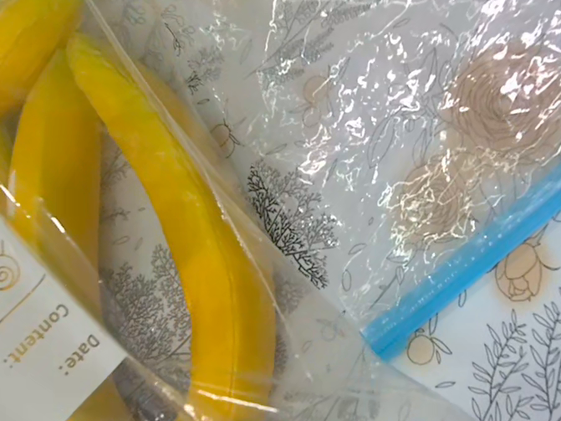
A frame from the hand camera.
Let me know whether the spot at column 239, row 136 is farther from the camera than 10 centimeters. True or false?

true

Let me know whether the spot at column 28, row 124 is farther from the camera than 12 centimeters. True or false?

true

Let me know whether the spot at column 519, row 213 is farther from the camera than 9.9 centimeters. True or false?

true

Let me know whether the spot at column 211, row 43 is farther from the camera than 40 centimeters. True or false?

false

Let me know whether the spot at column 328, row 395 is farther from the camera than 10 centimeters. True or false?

true

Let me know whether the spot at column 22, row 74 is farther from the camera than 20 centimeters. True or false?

true

